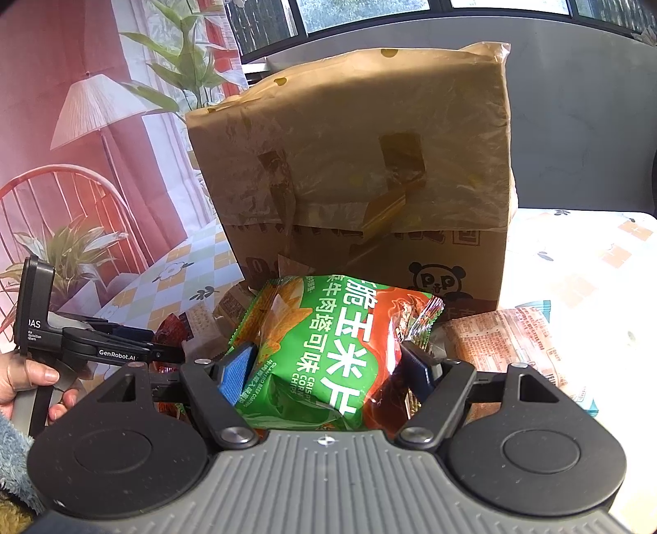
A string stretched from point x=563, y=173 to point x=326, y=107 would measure 154.7cm.
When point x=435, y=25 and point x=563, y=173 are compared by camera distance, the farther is point x=563, y=173.
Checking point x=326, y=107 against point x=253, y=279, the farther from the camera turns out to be point x=253, y=279.
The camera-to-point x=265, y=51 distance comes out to 132.6cm.
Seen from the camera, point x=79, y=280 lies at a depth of 43.9cm.
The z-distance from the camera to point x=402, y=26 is 100.9cm.
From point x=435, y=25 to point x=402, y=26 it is 15.1cm.
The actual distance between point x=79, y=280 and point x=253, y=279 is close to 38.2cm.
